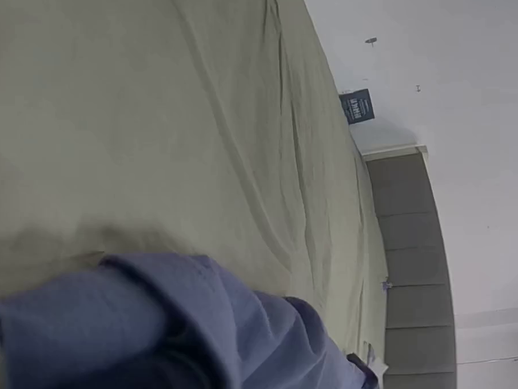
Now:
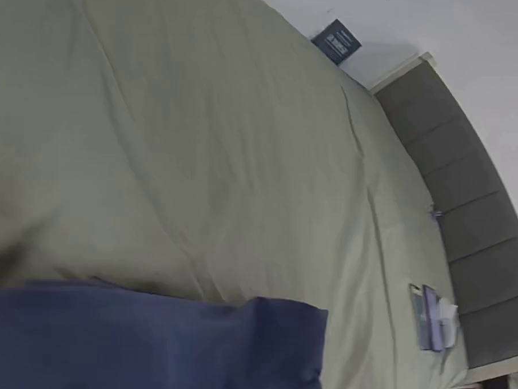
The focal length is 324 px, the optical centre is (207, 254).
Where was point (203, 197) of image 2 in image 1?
[323, 264]
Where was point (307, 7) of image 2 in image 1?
[351, 68]
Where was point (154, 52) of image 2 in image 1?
[304, 106]
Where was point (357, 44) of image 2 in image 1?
[370, 115]
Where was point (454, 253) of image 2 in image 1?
[392, 322]
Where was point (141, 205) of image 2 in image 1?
[308, 269]
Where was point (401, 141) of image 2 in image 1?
[376, 213]
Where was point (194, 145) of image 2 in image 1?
[320, 213]
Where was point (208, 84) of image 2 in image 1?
[321, 149]
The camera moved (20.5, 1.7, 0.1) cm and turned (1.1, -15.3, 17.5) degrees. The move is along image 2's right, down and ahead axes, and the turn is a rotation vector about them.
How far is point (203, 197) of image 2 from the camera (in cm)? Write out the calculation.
In image 1: (323, 264)
Lens distortion: small
Without the rotation = (323, 264) rotated by (-1.1, 15.3, -17.5) degrees = (430, 217)
Shift in x = 430 - 203 = 227 px
Pixels from centre = 430 - 207 = 223 px
Depth = (focal length × move right - pixels from centre × move ahead) / shift = (324 × 20.5 - 223 × 0.1) / 227 = (6642 - 22.3) / 227 = 6619.7 / 227 = 29.2 cm
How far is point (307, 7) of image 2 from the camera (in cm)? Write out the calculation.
In image 1: (351, 68)
Lens distortion: too large to triangulate
Depth by eye ≈ 91.5 cm
